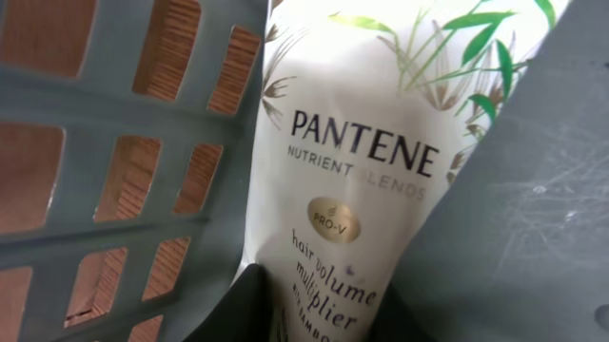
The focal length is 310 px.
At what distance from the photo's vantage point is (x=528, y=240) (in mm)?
84

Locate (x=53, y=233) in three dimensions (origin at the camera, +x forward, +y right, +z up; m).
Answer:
(0.073, -0.060, -0.015)

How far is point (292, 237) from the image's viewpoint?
7.0cm

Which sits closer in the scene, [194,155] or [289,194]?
[289,194]

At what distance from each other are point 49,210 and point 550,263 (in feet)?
0.414

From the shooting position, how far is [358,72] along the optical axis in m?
0.061

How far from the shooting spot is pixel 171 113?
0.269 feet

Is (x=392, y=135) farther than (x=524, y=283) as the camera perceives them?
No

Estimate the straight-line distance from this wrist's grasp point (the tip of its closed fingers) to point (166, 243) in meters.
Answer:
0.047

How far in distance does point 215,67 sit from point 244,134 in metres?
0.026

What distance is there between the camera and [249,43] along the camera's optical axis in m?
0.091

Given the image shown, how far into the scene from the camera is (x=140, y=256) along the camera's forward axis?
3.79 inches

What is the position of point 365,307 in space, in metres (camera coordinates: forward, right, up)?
(0.065, 0.013, -0.029)

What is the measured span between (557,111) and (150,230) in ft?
0.390

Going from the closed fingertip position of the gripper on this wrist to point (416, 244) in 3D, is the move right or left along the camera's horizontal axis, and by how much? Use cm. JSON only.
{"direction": "right", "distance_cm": 3.5}

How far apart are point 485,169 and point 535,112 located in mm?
19

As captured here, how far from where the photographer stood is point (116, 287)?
0.095 meters

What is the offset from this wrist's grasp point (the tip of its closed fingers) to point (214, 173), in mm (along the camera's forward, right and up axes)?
(9, -30, 33)

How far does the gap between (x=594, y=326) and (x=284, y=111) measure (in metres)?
0.096

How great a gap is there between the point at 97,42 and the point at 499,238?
110 millimetres

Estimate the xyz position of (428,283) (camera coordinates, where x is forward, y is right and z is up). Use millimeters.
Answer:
(96, 38, -35)

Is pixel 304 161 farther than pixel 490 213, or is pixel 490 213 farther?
pixel 490 213

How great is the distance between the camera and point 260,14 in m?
0.090

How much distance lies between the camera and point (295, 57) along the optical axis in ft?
0.223
